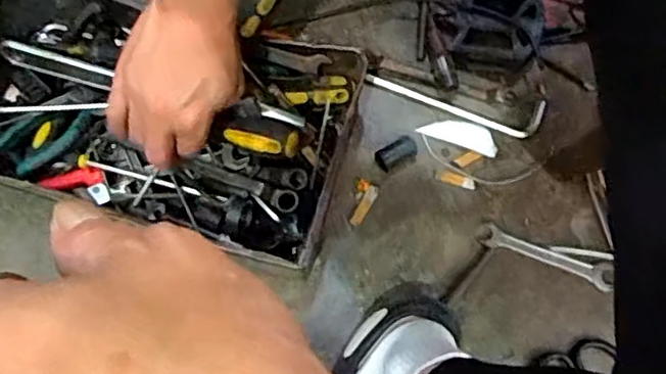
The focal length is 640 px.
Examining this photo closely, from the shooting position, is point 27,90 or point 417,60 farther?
point 417,60

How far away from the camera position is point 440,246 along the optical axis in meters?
0.661

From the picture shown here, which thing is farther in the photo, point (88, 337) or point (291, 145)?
point (291, 145)

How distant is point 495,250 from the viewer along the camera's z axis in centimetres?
65.7

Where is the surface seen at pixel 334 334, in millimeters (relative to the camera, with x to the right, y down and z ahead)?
(2, 147, 638)

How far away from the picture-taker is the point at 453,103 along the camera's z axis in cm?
69.8

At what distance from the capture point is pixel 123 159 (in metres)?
0.635

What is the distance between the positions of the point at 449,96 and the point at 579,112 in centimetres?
15.0

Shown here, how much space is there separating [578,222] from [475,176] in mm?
118

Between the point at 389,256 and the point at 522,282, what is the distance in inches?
5.44

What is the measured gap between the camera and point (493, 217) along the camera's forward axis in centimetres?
66.2

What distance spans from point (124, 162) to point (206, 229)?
108 millimetres

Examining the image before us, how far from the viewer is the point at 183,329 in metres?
0.122

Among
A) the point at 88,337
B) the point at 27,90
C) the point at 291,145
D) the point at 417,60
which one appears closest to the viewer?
the point at 88,337

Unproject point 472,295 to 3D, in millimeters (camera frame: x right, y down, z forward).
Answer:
(143, 112, 656)

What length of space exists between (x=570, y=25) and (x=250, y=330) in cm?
68.2

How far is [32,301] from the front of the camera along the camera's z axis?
0.443 ft

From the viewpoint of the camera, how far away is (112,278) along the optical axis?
0.452 feet

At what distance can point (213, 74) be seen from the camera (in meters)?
0.479

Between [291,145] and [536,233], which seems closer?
[291,145]

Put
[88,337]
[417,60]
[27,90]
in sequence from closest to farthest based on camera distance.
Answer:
1. [88,337]
2. [27,90]
3. [417,60]

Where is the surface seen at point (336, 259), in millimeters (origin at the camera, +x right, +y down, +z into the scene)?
(4, 74, 656)

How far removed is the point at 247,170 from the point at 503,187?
275mm
